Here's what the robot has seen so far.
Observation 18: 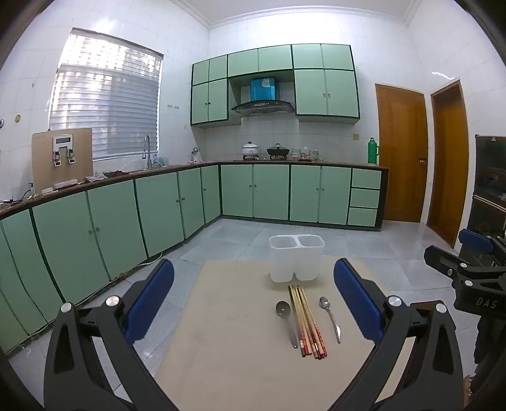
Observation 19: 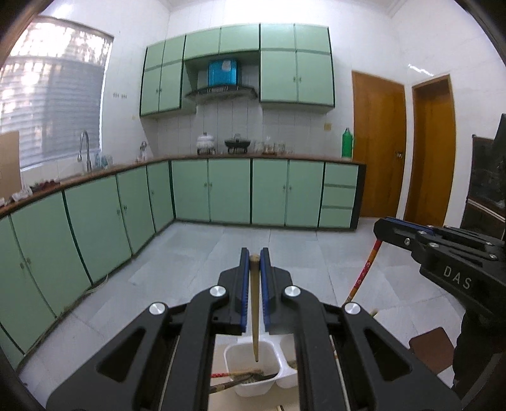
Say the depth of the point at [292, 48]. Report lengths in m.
1.52
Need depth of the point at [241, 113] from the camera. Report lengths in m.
2.25
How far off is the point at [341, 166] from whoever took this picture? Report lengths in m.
1.78
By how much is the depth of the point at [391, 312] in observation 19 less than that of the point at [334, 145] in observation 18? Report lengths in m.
1.57
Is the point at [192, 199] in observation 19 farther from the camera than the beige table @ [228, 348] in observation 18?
Yes
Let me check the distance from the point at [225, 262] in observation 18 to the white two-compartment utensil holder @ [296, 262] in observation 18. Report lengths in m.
0.28
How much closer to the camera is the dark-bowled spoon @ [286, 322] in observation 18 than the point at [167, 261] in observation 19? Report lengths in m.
1.05
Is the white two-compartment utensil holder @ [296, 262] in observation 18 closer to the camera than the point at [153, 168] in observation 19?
Yes
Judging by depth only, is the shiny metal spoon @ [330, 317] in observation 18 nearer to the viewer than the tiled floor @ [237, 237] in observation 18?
Yes
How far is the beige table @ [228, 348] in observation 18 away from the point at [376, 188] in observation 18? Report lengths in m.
2.21
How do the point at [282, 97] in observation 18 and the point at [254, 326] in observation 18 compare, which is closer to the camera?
point at [254, 326] in observation 18
